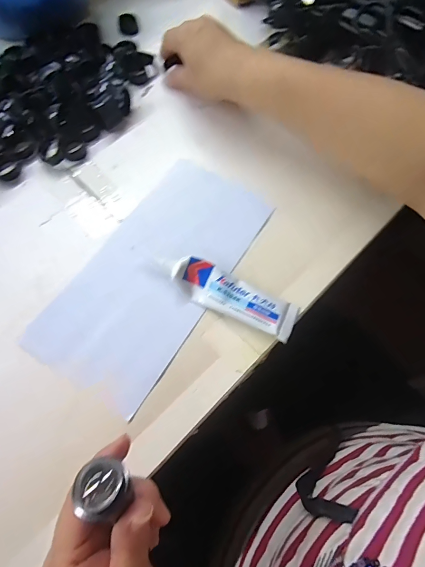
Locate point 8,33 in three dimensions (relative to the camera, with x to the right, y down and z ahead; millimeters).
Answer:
(-255, -313, 427)

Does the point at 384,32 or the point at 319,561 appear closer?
the point at 319,561

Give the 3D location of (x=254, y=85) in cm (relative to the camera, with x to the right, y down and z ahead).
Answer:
(3.9, -18.2, 31.4)

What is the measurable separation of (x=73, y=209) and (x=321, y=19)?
362mm

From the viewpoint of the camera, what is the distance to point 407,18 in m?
0.355

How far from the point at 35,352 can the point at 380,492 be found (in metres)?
0.282

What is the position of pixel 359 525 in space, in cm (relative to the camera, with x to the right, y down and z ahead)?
(9.9, 16.3, 23.0)

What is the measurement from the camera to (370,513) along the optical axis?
0.231m

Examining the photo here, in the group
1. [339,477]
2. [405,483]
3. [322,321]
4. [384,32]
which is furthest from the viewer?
[322,321]

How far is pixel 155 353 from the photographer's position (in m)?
0.286

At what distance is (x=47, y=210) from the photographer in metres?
0.333

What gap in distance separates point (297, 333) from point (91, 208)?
37.9 cm

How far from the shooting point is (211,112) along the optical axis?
36.9cm

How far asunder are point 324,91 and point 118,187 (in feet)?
0.693

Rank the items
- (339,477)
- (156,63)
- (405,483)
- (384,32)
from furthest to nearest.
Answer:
(156,63), (384,32), (339,477), (405,483)

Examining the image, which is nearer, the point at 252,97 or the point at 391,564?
the point at 391,564

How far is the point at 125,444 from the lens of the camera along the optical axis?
0.669 ft

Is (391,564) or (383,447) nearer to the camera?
(391,564)

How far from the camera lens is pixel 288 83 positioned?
0.986ft

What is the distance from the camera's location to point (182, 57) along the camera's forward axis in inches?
13.98

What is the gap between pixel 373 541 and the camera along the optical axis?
21.8 cm

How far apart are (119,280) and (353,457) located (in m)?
0.287

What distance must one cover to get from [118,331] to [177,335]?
50 mm
